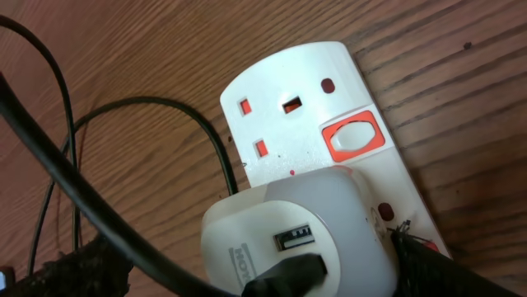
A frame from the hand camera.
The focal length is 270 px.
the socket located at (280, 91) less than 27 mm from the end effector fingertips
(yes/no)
no
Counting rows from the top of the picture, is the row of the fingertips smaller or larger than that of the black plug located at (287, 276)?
The row number is smaller for the fingertips.
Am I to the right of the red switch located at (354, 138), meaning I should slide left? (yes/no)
no
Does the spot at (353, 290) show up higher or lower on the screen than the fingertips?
The spot at (353, 290) is lower in the image.
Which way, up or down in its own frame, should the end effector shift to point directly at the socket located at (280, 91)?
The gripper should go up.
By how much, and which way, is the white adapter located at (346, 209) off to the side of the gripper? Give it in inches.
About 1.0 in right, I think.
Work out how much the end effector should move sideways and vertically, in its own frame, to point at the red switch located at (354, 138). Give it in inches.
It's 1.5 in right and 1.2 in up.
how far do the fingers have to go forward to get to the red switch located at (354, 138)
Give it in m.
0.026 m in the pointing direction.
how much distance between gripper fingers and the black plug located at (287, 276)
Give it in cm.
Something like 3.0 cm.
